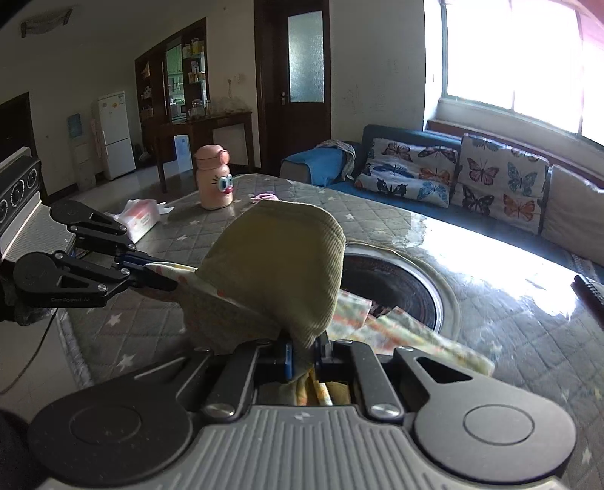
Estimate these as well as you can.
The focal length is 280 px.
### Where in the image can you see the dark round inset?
(400, 287)

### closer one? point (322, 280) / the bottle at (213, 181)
point (322, 280)

